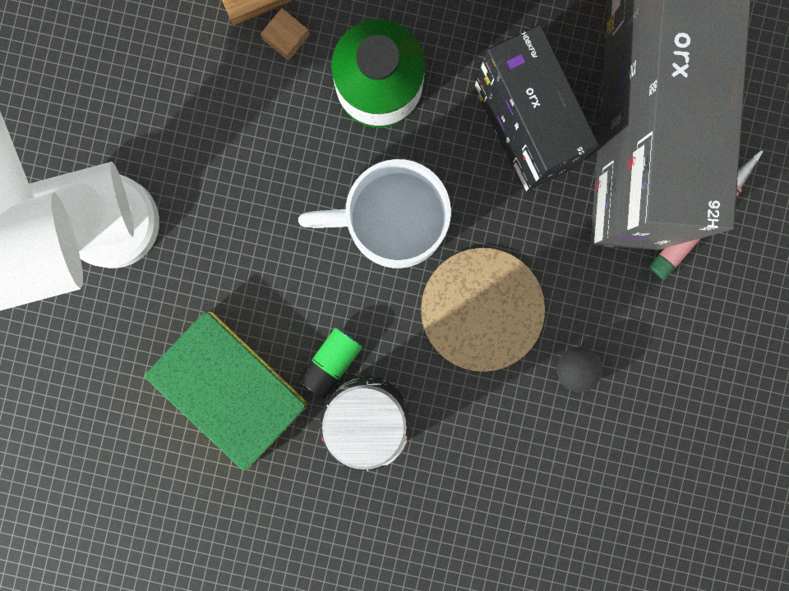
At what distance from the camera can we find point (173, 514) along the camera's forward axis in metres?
1.304

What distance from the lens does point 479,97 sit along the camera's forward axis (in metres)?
1.303

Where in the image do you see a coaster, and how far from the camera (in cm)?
[482,309], 130.3 cm

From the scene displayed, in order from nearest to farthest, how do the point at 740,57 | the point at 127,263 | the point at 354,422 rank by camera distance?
1. the point at 740,57
2. the point at 354,422
3. the point at 127,263

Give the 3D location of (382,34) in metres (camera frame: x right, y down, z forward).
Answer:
(-0.008, -0.186, 1.194)

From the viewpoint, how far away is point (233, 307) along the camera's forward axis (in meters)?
1.307

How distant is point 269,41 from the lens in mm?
1284

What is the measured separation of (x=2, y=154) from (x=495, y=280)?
488 mm

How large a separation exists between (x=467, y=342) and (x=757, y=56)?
319 mm

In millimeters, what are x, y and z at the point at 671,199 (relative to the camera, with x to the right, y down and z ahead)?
(168, -58, 1015)

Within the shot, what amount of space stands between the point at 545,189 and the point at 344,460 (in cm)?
28.6

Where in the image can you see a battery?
(329, 363)

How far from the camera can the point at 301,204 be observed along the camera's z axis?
1.308 meters

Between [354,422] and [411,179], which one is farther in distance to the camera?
[411,179]

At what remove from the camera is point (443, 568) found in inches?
51.31

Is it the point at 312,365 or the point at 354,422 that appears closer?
the point at 354,422

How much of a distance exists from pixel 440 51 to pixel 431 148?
77mm

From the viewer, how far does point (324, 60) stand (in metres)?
1.310

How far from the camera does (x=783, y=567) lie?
1.303 metres
